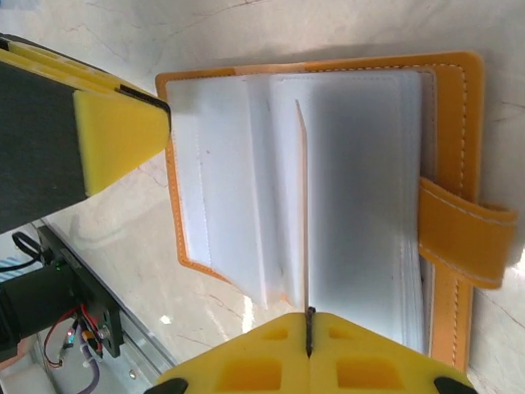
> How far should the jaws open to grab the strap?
It's about 2.4 cm across.
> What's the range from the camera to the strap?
The camera is 10.2 cm from the strap.
